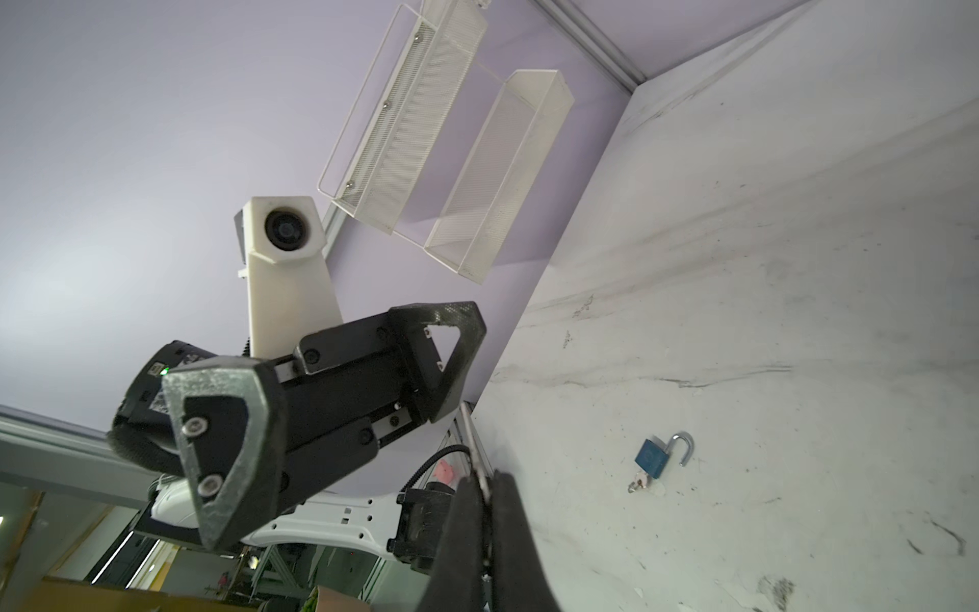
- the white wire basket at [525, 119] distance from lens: 24.7in.
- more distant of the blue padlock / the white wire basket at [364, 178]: The white wire basket.
